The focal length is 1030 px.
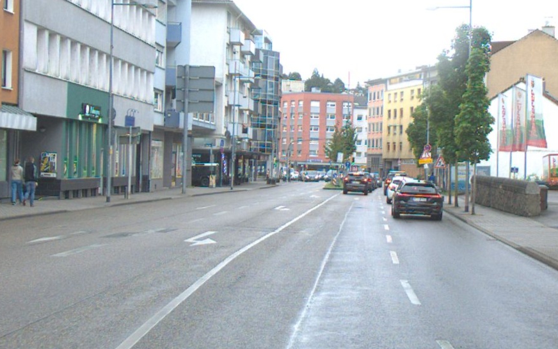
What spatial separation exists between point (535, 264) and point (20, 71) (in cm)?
2573

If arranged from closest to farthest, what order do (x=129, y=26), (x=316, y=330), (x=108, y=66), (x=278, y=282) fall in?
(x=316, y=330)
(x=278, y=282)
(x=108, y=66)
(x=129, y=26)

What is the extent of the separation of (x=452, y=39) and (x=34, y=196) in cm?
2213

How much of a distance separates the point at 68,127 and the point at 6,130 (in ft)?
34.6

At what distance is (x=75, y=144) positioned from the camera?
158 ft

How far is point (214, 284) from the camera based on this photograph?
14.3 metres

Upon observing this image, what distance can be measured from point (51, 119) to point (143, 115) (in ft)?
48.9

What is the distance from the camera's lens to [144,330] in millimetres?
10203

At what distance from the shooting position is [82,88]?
4826 cm

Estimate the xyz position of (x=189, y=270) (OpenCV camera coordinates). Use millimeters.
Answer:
(-1408, 1431, 16174)

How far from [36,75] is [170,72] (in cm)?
2707

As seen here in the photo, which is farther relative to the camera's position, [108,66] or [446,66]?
[108,66]

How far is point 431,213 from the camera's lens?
3875cm

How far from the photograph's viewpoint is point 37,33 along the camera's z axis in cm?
4303

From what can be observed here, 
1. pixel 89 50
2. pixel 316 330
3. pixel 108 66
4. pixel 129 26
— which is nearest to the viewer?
pixel 316 330

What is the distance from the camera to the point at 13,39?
39503mm

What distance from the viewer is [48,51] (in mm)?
43495

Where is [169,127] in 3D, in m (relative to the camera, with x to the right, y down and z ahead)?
(-7.26, -2.98, 68.82)

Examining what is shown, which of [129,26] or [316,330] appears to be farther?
[129,26]

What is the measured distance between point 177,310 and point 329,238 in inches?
573

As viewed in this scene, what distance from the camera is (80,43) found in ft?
158

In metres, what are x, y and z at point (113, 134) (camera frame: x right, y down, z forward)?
(-7.68, -1.75, 48.12)
